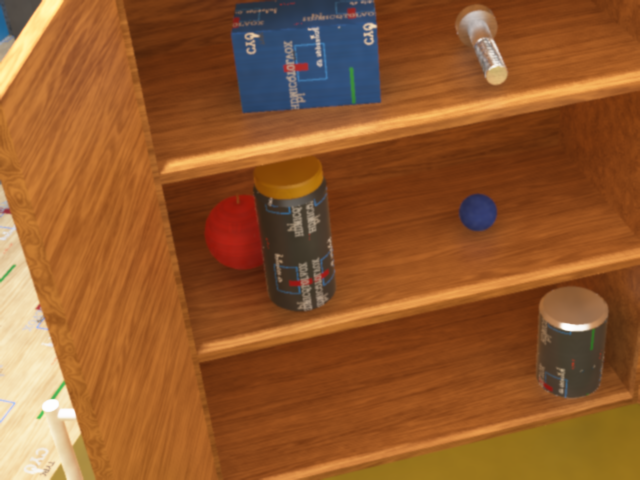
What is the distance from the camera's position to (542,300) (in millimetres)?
1148

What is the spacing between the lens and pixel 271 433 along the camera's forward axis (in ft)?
3.834

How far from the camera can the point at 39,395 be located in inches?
99.59

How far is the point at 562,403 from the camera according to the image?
3.831ft

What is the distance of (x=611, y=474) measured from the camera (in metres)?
1.094

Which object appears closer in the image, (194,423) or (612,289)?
(194,423)

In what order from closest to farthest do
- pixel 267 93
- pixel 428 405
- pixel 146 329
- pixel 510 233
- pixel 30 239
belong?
pixel 30 239
pixel 146 329
pixel 267 93
pixel 510 233
pixel 428 405

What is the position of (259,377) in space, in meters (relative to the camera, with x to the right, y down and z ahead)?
(-0.073, 0.165, 1.244)

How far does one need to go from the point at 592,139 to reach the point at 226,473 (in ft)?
1.774

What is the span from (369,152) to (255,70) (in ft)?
0.958

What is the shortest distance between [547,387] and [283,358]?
31.8 centimetres

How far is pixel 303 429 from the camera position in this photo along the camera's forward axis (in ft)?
3.836

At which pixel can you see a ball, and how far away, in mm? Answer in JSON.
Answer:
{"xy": [477, 212], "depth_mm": 1076}

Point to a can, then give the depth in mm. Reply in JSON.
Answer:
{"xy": [571, 342], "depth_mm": 1118}

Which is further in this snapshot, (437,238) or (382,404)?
(382,404)

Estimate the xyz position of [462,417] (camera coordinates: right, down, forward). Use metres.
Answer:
(0.160, 0.200, 1.164)

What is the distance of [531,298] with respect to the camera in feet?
4.326

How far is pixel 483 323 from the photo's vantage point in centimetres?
128.8

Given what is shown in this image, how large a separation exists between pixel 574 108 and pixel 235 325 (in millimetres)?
459
